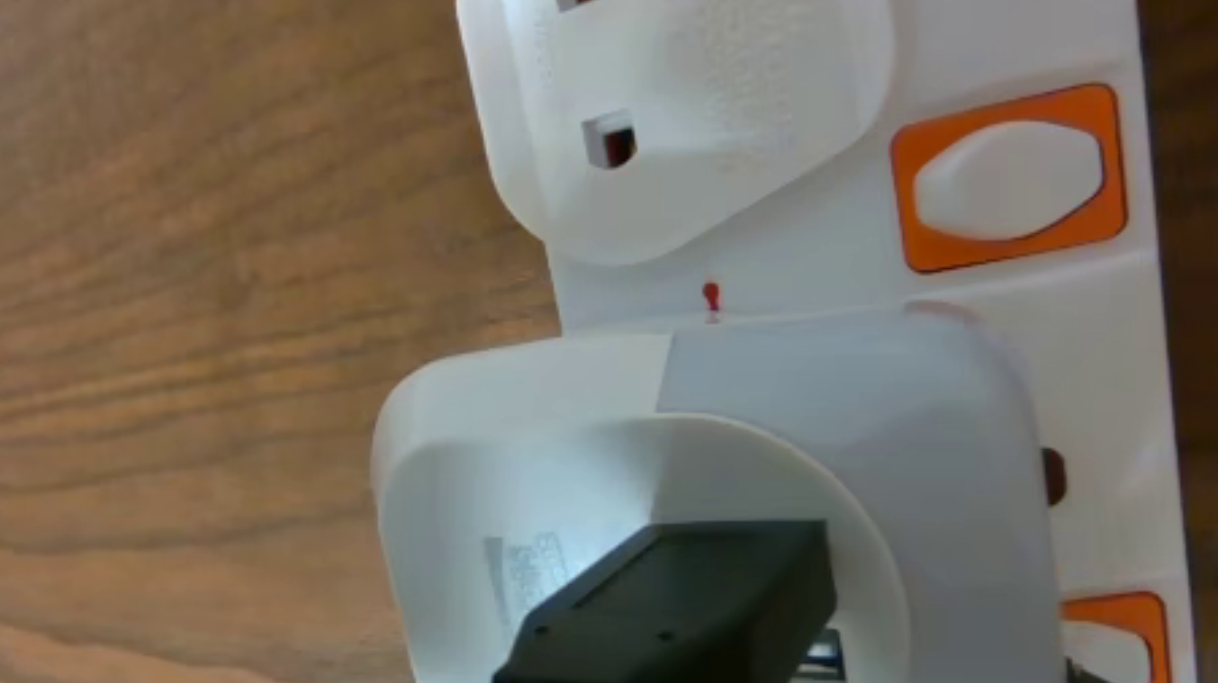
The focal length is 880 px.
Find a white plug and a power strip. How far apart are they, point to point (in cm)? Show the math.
White plug: at (684, 76), depth: about 9.5 cm
Power strip: at (930, 179), depth: about 8.9 cm
Difference in the image plane: about 2.7 cm
Depth difference = 9.5 - 8.9 = 0.6 cm
Distance = sqrt(difference in the image plane^2 + depth difference^2) = sqrt(2.7^2 + 0.6^2) = 2.8 cm
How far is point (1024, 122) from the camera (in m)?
0.09
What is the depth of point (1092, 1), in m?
0.08
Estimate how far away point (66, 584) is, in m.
0.23
